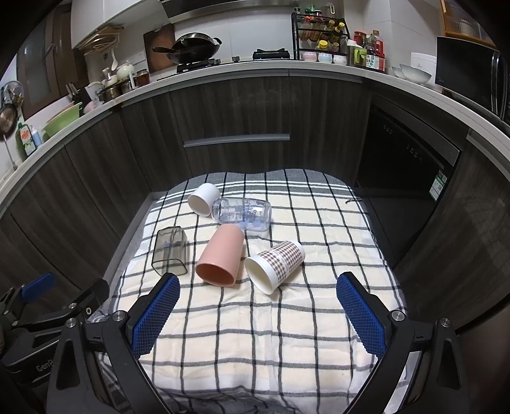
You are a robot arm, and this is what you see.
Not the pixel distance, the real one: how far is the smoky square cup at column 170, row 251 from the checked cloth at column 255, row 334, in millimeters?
217 millimeters
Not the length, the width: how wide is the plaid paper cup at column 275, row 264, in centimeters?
6.1 centimeters
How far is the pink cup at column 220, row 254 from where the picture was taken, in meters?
0.325 meters
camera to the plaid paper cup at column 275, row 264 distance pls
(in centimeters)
31.0 centimeters
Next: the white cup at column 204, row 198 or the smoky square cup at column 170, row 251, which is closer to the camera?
the smoky square cup
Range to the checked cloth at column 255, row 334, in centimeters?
28.3 centimeters
